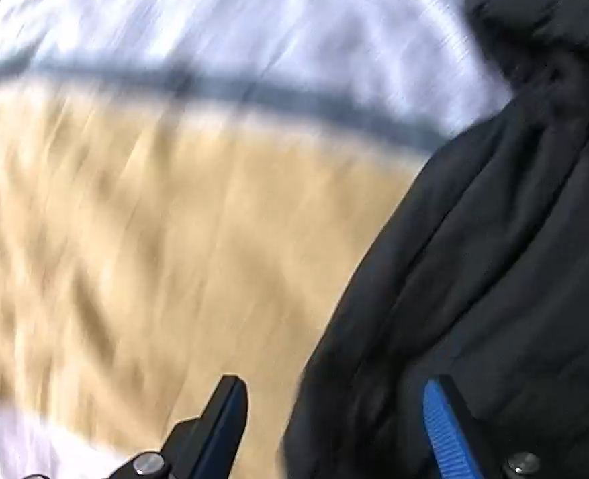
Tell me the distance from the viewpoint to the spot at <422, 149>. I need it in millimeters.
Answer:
230mm.
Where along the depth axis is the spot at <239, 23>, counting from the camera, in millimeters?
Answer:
239mm.
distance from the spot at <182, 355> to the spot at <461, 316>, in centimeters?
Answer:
13.9cm.
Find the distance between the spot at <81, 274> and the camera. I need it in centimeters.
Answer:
20.3cm.
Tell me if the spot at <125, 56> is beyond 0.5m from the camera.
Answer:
Nope.
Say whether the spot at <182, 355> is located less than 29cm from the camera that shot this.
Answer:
Yep.
